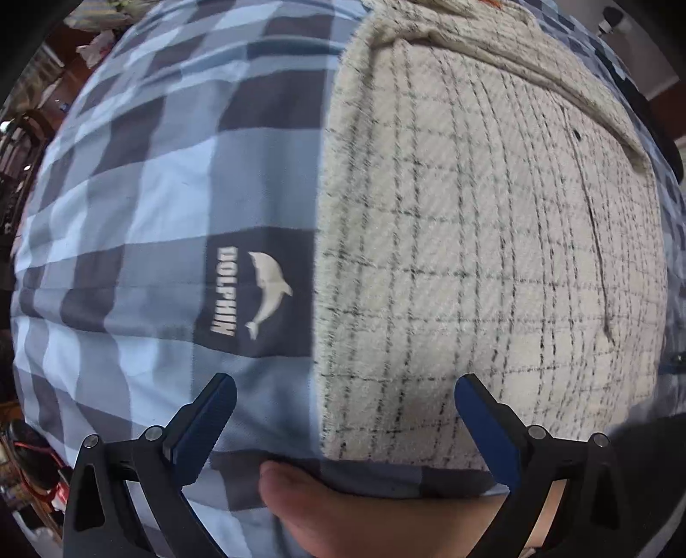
### What's the distance from my viewpoint to the spot at pixel (356, 221)?
around 16.0 cm

### How far off is the spot at pixel (567, 304) from whoever took this picture?
around 16.7 cm

### If I drew a straight line from the spot at pixel (271, 312) to the spot at pixel (474, 501), how long would it be?
around 20.6 cm

### Looking at this photo, what's the depth of the spot at pixel (341, 281)?
around 15.7 cm

### distance from camera to the spot at pixel (413, 349)?
around 15.8 cm

